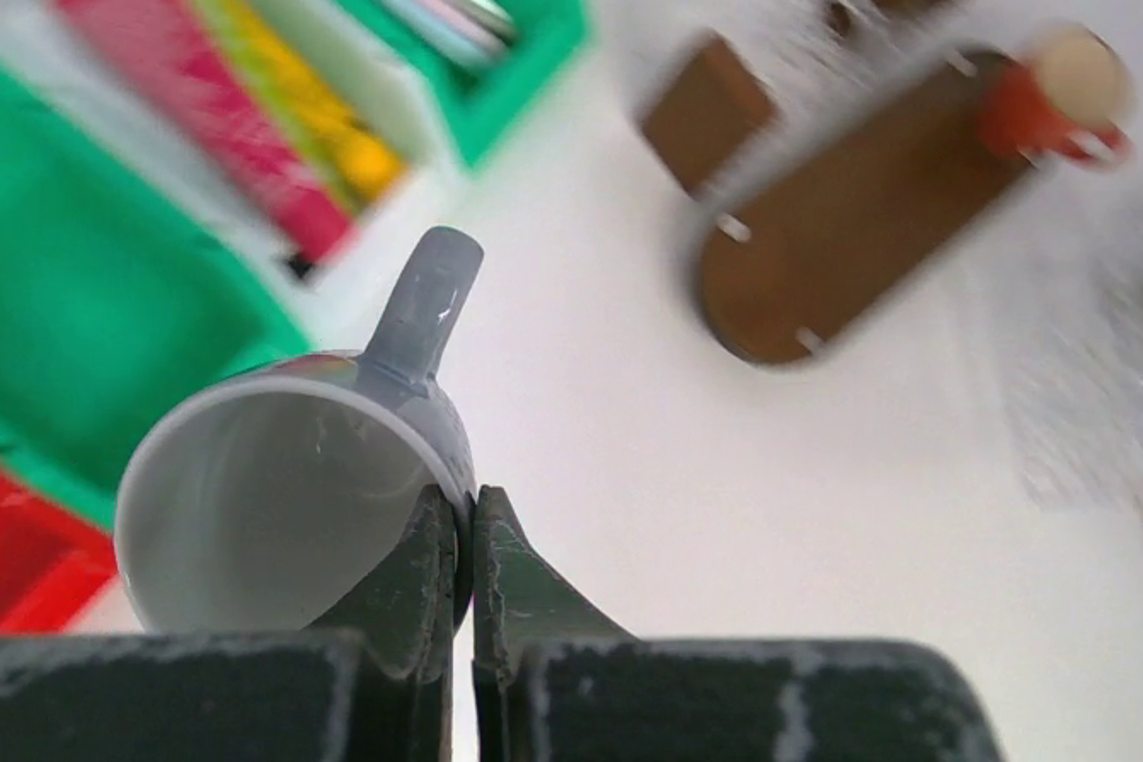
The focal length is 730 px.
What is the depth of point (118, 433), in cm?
35.2
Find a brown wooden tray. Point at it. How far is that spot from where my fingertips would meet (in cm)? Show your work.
Where the fingertips would meet: at (468, 499), depth ≈ 14.9 cm
Brown wooden tray: at (815, 248), depth ≈ 42.5 cm
Ahead = object depth − fingertip depth = 42.5 − 14.9 = 27.6 cm
Right of the fingertips ≈ 19.9 cm
Down from the fingertips ≈ -11.3 cm
Distance = √(ahead² + right² + down²) = √(27.6² + 19.9² + (-11.3)²) = 35.9 cm
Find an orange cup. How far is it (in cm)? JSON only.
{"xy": [1060, 101], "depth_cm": 41.0}
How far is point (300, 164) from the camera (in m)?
0.33
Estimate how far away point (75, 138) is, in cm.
30.0
